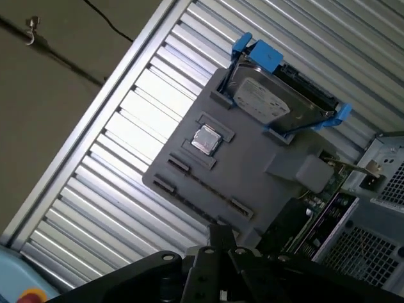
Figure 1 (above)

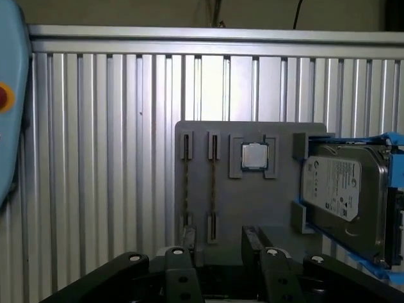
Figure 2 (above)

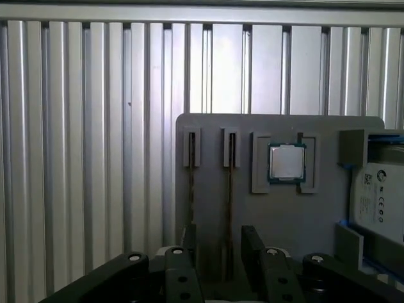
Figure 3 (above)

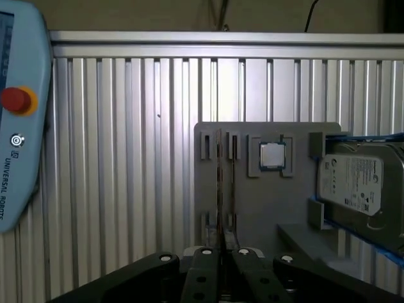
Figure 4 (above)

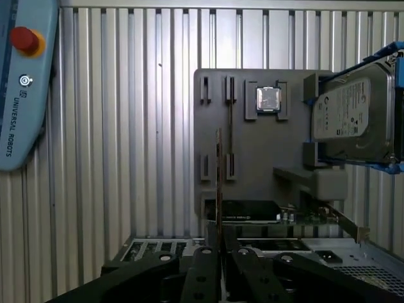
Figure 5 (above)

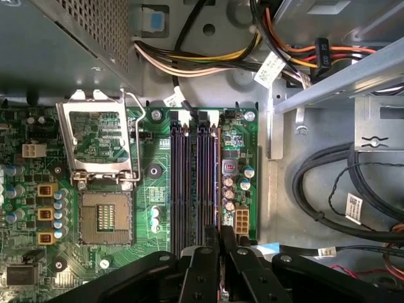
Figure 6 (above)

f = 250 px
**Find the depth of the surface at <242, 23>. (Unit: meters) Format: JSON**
{"answer_m": 0.207}

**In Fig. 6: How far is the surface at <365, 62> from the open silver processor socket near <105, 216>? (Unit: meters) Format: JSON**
{"answer_m": 0.190}

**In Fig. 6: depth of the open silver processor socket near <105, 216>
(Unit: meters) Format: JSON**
{"answer_m": 0.196}

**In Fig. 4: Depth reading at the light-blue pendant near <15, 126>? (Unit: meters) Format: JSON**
{"answer_m": 0.315}

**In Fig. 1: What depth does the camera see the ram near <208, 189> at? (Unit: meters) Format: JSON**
{"answer_m": 0.368}

